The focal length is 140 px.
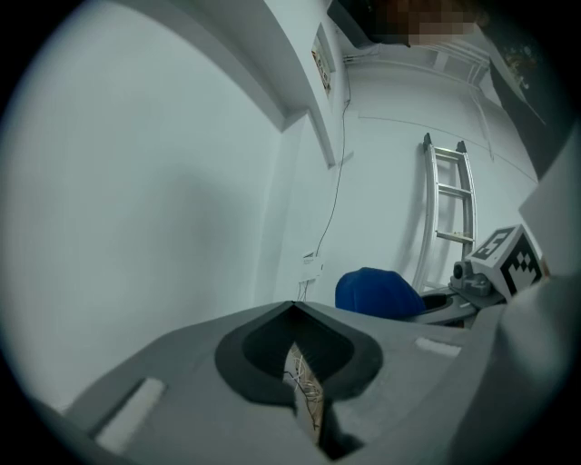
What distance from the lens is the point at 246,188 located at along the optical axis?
0.495 meters

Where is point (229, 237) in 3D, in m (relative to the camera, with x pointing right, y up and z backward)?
(-0.226, -0.018, -0.470)

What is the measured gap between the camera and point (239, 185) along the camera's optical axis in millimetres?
460

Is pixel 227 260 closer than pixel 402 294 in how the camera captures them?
No

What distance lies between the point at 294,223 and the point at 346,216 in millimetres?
759

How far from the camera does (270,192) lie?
2.056 ft

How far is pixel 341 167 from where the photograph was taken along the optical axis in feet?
4.063

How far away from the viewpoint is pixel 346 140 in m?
1.162

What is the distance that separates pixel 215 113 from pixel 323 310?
513 millimetres

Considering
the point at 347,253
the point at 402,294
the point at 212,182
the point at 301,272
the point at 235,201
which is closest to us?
the point at 402,294

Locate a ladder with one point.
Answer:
[449,218]

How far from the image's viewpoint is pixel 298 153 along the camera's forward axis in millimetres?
578

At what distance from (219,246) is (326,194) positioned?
101.6 cm

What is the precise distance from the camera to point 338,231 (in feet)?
4.173

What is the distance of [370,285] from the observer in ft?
0.432

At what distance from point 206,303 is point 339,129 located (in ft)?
5.267

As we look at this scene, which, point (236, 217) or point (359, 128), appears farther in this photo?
point (359, 128)

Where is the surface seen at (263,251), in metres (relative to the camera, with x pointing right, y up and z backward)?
(-0.133, -0.088, -0.635)
